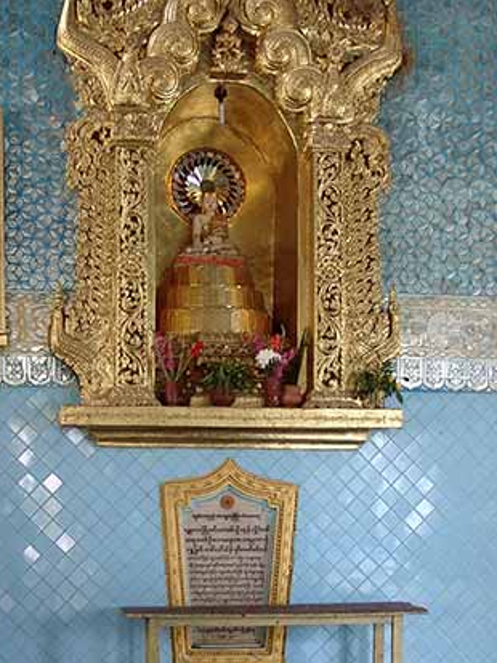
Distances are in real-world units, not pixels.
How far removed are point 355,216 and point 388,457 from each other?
1532 millimetres

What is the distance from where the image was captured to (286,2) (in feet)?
29.2

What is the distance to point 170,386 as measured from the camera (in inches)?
343

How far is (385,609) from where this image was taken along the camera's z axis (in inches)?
331

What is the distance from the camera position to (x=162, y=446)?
8745mm

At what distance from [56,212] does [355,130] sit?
1943mm

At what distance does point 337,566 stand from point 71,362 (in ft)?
6.90

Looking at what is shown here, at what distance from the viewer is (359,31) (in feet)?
29.5

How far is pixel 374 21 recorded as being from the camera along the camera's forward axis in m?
9.01

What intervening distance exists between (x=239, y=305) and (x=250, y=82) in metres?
1.41

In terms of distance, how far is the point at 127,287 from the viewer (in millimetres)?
8666

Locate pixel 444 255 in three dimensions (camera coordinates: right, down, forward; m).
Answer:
(1.26, -0.49, 9.24)

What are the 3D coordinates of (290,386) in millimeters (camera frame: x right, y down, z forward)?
(263, 344, 8856)

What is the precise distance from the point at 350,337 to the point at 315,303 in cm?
32

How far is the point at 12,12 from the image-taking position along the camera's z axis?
8.75 m

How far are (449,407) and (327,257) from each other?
4.16 feet

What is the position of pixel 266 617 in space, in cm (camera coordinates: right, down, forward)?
(11, 165, 815)

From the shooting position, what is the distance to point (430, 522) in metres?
9.06
